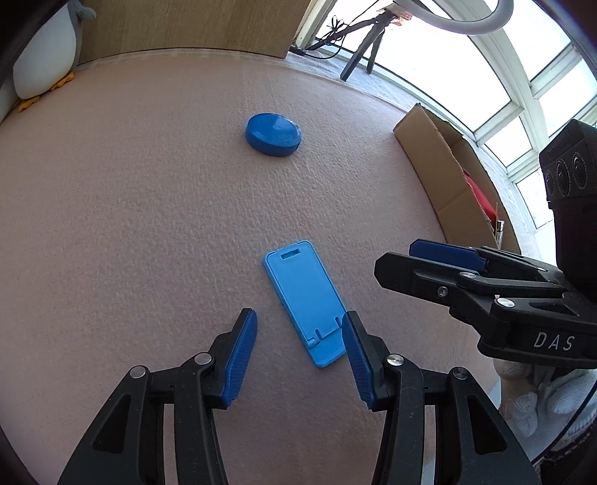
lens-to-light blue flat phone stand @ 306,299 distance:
14.0 centimeters
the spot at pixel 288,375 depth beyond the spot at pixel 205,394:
6.1 centimeters
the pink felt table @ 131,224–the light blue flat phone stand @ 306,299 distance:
12.2 centimeters
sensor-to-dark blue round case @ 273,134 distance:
17.2 centimeters
